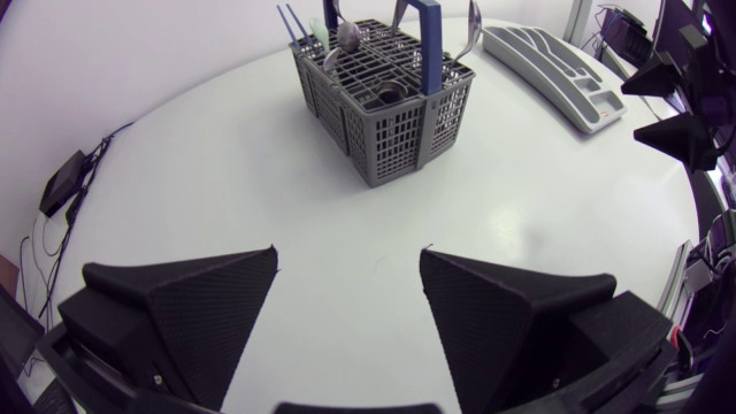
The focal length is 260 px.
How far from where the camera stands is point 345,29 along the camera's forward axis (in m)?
0.265

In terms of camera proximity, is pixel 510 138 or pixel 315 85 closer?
pixel 315 85

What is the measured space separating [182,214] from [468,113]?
18.53 inches

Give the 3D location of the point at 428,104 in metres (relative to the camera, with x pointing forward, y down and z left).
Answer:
(0.235, -0.080, -0.068)

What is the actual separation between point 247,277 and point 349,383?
0.641 ft

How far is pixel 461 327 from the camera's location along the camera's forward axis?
0.064 meters

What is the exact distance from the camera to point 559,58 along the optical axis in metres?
0.504

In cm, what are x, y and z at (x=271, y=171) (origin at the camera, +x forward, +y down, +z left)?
(34.7, -2.2, 11.8)

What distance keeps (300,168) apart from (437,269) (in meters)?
0.285

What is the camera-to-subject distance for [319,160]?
0.351 meters

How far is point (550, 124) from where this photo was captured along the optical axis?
0.365 meters

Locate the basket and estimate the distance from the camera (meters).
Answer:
(385, 109), 0.223 meters

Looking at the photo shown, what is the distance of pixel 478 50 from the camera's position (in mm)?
521

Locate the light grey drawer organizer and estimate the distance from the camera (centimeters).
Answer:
(552, 67), 40.6 centimeters

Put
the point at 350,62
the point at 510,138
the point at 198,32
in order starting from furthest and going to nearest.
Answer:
the point at 198,32 > the point at 510,138 > the point at 350,62

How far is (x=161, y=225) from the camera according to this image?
31.0cm

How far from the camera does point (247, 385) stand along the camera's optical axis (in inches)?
7.59

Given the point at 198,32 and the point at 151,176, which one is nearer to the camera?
the point at 151,176
